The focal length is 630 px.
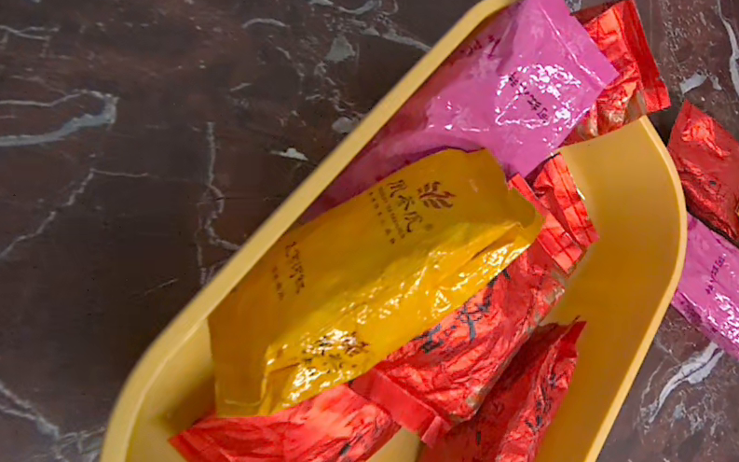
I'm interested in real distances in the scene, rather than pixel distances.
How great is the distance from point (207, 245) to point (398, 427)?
0.330 ft

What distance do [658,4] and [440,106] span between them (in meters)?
0.23

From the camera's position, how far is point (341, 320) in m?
0.22

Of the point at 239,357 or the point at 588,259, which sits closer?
the point at 239,357

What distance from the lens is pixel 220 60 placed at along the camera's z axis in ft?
0.89

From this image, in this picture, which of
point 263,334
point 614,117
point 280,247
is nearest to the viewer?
point 263,334

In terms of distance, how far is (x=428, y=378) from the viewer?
264 mm

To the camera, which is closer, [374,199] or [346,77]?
[374,199]

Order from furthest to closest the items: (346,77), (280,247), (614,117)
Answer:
(346,77)
(614,117)
(280,247)

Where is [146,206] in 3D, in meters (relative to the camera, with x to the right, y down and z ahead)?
(-0.076, -0.010, 0.263)

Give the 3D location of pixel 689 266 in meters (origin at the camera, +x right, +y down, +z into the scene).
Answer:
(0.200, 0.024, 0.366)

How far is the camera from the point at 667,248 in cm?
29.7

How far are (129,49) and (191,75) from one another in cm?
2.2

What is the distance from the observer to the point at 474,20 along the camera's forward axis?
244 mm

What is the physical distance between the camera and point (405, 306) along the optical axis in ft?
0.72

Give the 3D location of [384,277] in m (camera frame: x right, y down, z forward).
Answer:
(0.007, 0.014, 0.218)

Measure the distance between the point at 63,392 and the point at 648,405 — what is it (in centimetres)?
29.4

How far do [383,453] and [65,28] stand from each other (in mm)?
198

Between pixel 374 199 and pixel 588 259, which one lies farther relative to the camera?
pixel 588 259

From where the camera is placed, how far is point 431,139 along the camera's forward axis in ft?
0.84

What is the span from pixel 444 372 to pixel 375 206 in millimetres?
72

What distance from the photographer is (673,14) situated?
1.277ft

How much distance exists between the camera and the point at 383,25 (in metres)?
0.30
